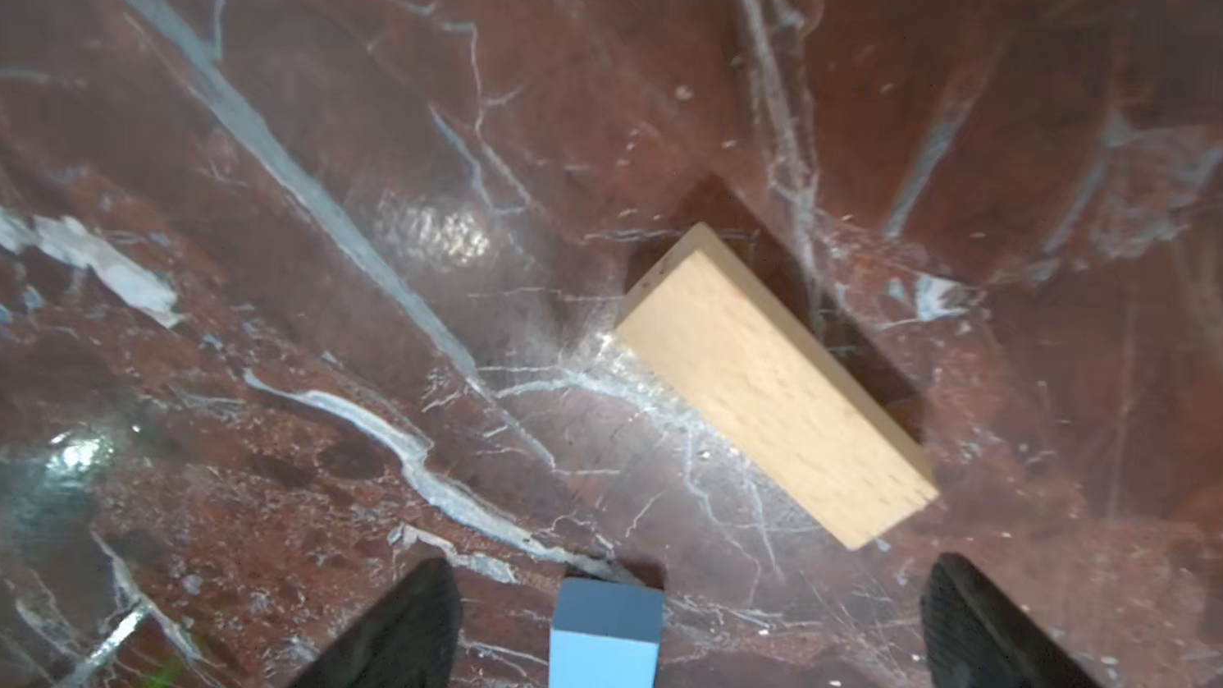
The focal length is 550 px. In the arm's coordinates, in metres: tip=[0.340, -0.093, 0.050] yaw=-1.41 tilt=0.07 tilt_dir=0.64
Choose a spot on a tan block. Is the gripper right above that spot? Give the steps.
Tan block: at (777, 383)
Going straight down, the gripper lands at: (697, 421)
Offset right in the image ≈ 0.016 m
Offset up in the image ≈ 0.020 m
Image right, in the arm's axes = (cos(yaw), sin(yaw)) = (cos(-1.41), sin(-1.41)) = (0.160, -0.987)
Image up, in the arm's axes = (-sin(yaw), cos(yaw)) = (0.987, 0.160)
Move = offset right * image right + offset up * image up = 0.016 * (0.160, -0.987) + 0.020 * (0.987, 0.160) = (0.022, -0.013) m
Target = tip + move = (0.340, -0.093) + (0.022, -0.013) = (0.362, -0.106) m
Length of the move = sqrt(0.022^2 + (-0.013)^2) = 0.026 m
Lined up (within 0.02 m)? 0.026 >= 0.02, so no
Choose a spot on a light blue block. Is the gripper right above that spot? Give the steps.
Light blue block: at (605, 670)
Going straight down, the gripper lands at: (697, 421)
Offset right in the image ≈ -0.024 m
Offset up in the image ≈ -0.067 m
Image right, in the arm's axes = (cos(yaw), sin(yaw)) = (cos(-1.41), sin(-1.41)) = (0.160, -0.987)
Image up, in the arm's axes = (-sin(yaw), cos(yaw)) = (0.987, 0.160)
Move = offset right * image right + offset up * image up = -0.024 * (0.160, -0.987) + (-0.067) * (0.987, 0.160) = (-0.070, 0.013) m
Target = tip + move = (0.340, -0.093) + (-0.070, 0.013) = (0.270, -0.080) m
Length of the move = sqrt((-0.070)^2 + 0.013^2) = 0.071 m
Lined up (within 0.02 m)? 0.071 >= 0.02, so no
